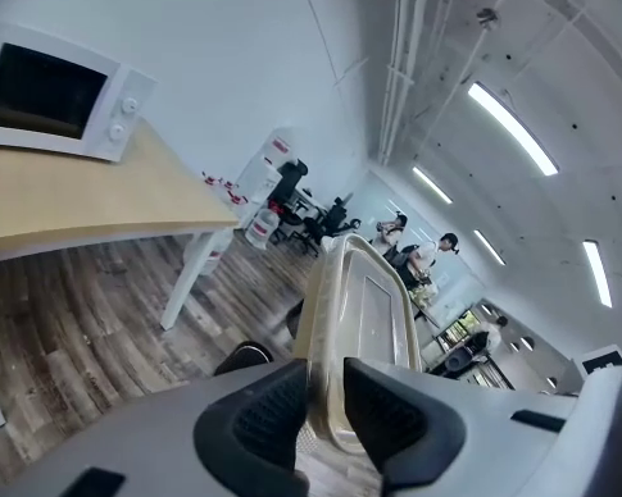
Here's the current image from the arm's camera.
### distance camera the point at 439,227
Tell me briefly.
About 5.14 metres from the camera.

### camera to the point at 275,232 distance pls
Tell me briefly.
Looks like 2.96 metres.

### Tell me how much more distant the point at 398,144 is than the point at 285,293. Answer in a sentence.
It's 2.87 metres deeper.

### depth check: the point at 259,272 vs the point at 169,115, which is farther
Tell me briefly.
the point at 259,272

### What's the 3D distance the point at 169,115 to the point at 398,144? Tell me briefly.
About 5.52 metres apart.

